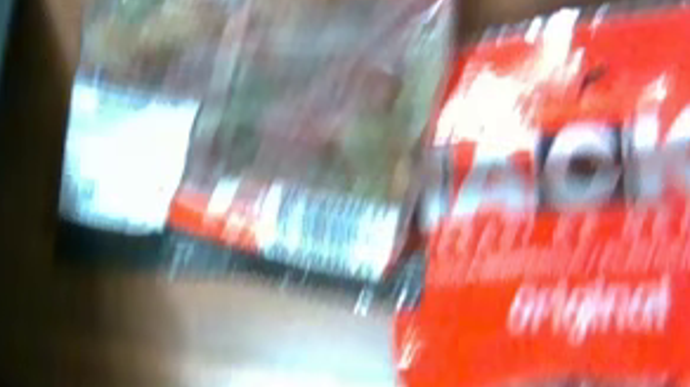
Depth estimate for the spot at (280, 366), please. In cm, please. ~21.4 centimeters
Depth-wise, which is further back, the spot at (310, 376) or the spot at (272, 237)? The spot at (310, 376)
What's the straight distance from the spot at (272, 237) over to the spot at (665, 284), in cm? ~8.2 centimeters
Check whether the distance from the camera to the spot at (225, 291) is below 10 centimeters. No
